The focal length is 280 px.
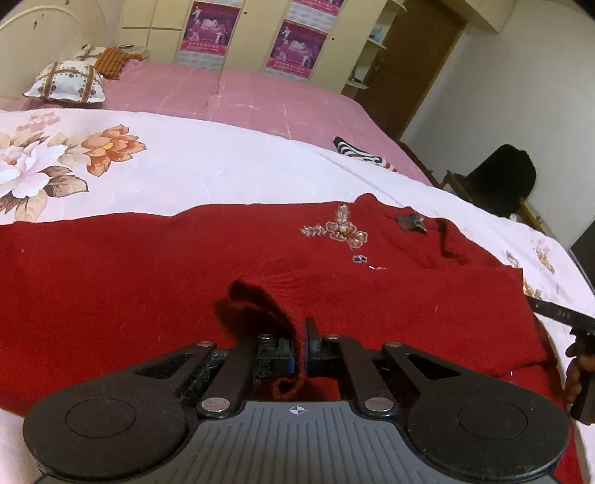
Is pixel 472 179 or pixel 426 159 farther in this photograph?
pixel 426 159

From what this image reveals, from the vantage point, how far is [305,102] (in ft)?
4.042

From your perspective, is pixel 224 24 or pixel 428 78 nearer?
pixel 224 24

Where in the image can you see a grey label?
(411, 223)

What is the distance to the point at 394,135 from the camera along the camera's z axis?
3.071 metres

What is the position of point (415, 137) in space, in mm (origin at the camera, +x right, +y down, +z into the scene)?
(1451, -1476, 2990)

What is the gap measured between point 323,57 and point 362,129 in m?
1.263

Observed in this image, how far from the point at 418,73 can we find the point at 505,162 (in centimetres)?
148.3

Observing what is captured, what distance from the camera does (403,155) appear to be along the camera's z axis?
1.210m

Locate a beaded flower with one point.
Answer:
(344, 233)

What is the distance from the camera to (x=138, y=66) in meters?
1.195

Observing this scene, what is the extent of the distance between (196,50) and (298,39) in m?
0.821

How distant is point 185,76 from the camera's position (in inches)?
48.22

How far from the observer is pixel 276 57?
1.862 meters

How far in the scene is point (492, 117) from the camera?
6.334 ft

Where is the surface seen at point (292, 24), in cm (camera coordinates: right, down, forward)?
(-3.9, -185.0, 163.9)

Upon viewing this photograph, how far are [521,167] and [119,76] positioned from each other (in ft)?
9.364

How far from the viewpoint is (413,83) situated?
253.3cm

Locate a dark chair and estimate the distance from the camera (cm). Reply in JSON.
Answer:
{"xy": [502, 179], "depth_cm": 180.6}

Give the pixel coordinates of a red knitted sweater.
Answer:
(149, 279)

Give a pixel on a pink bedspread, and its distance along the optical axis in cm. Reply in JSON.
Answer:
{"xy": [242, 97], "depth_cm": 99.7}

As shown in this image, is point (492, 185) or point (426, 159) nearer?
point (492, 185)
